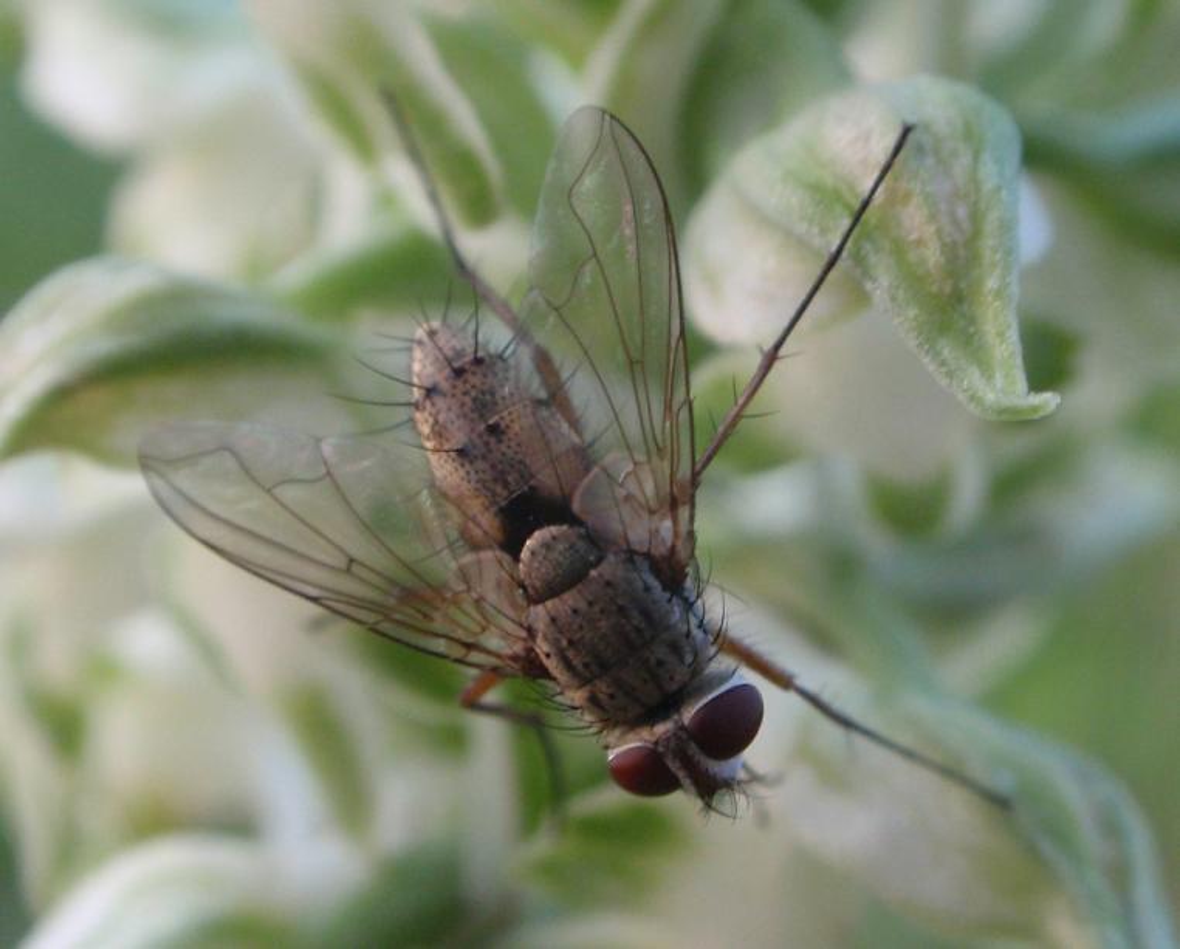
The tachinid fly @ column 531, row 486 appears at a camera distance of 59 millimeters.
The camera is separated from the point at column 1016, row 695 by 77 millimeters.
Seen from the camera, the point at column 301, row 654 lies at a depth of 64 millimeters.
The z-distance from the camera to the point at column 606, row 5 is 58 millimeters.
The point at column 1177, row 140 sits 58 millimeters from the camera.
